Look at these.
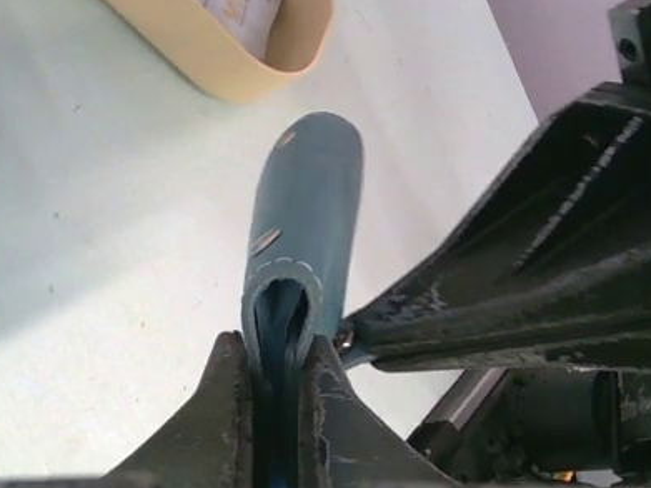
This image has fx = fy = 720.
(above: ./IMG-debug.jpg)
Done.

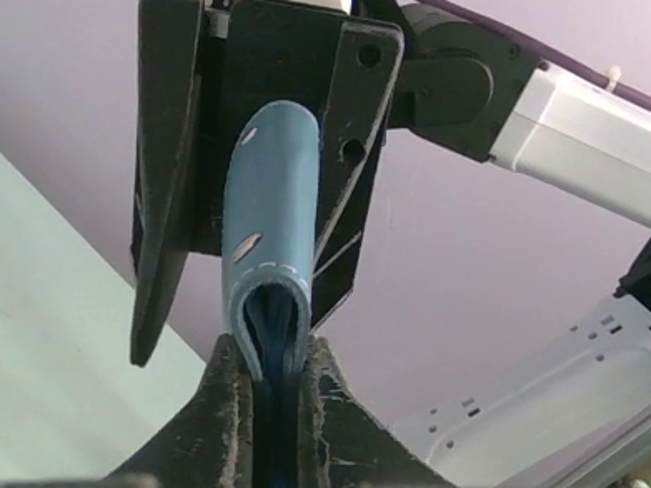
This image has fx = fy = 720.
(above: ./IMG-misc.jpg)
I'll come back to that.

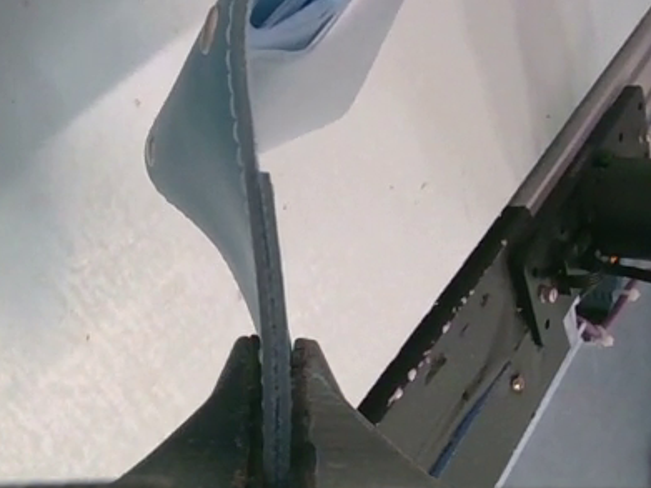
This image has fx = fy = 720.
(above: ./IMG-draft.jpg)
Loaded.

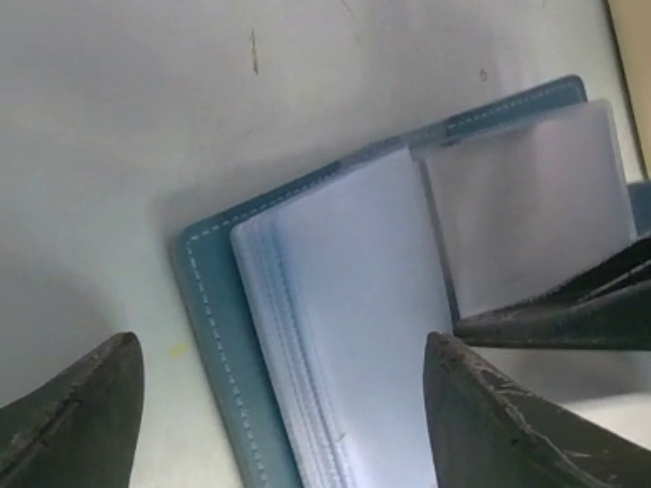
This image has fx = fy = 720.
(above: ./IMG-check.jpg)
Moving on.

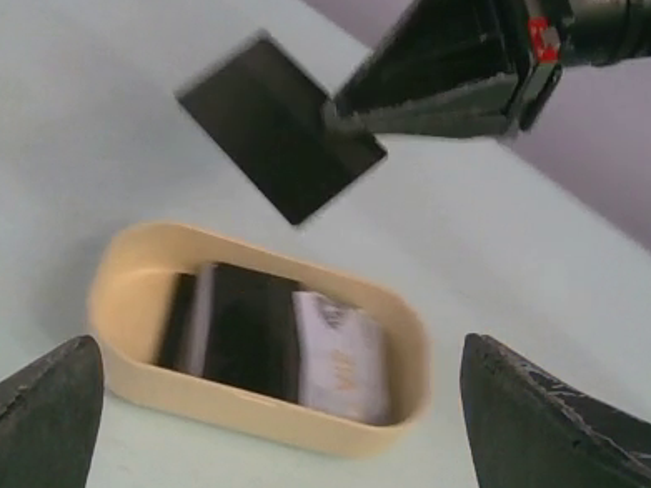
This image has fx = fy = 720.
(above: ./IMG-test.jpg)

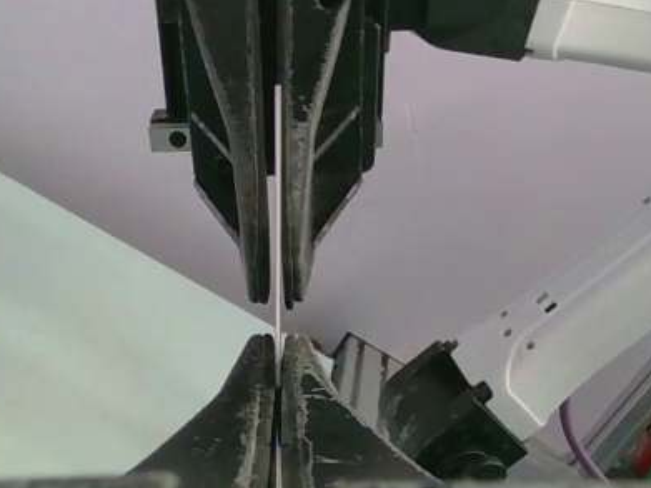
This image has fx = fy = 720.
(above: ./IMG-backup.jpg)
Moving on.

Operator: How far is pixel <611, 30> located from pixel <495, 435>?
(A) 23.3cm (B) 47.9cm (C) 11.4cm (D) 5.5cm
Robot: A
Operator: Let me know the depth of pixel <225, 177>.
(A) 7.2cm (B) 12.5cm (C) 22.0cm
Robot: C
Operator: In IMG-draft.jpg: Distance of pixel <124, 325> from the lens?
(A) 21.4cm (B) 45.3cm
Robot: A
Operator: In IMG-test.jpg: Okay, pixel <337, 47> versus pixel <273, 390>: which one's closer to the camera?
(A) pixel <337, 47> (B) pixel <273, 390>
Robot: B
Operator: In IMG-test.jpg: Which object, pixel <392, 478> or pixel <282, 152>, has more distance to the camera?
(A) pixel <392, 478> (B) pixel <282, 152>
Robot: A
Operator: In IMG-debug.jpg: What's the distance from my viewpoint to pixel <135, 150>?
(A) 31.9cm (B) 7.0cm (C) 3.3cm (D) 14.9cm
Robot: A
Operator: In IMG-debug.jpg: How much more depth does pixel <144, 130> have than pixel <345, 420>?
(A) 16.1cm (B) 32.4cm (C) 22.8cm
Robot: C
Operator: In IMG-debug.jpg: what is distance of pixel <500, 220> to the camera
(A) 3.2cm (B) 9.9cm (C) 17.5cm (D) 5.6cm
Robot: C
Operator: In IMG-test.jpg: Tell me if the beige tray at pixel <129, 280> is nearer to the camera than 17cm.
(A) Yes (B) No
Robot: B
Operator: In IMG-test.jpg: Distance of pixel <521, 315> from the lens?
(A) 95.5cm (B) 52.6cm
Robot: B
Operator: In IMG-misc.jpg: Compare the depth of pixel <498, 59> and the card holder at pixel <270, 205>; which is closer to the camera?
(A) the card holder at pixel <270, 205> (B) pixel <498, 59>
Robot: A
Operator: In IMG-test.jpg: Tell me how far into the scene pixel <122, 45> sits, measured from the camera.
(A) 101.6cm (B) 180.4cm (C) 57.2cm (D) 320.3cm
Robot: C
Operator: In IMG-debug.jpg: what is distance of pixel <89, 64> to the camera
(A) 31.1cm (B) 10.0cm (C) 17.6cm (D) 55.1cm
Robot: A
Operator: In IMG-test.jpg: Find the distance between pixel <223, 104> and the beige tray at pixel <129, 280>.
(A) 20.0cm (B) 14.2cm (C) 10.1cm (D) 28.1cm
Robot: B
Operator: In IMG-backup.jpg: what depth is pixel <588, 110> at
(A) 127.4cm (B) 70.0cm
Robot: B
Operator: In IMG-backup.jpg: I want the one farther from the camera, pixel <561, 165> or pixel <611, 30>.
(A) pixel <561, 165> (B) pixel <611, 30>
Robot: A
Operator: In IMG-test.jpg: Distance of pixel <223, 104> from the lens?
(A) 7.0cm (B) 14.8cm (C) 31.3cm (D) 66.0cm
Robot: C
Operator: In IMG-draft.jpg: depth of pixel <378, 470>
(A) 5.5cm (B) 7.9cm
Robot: B
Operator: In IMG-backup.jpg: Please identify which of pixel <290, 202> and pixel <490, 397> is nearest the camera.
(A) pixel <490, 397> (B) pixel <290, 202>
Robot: B
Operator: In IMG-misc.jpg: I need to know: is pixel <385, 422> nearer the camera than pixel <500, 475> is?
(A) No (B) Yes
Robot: A
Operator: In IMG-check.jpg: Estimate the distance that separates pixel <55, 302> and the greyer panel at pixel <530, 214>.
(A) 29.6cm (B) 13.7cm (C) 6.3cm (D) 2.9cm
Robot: B
